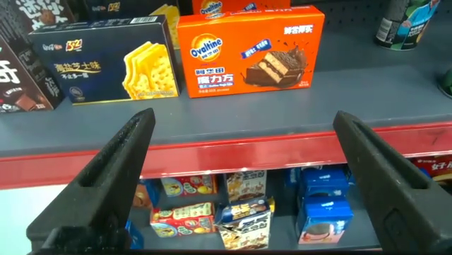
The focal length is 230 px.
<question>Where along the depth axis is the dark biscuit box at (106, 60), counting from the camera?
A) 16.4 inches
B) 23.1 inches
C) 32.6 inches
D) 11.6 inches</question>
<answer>D</answer>
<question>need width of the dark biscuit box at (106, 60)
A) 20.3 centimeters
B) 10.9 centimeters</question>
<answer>B</answer>
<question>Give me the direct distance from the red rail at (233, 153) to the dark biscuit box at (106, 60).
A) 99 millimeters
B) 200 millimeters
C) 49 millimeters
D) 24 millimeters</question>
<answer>B</answer>
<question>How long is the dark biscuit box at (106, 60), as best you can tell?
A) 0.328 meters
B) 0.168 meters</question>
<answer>B</answer>
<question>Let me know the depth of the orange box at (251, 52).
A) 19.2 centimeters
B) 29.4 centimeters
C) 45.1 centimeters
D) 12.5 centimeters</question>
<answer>B</answer>
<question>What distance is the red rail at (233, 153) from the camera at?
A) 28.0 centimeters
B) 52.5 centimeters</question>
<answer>A</answer>
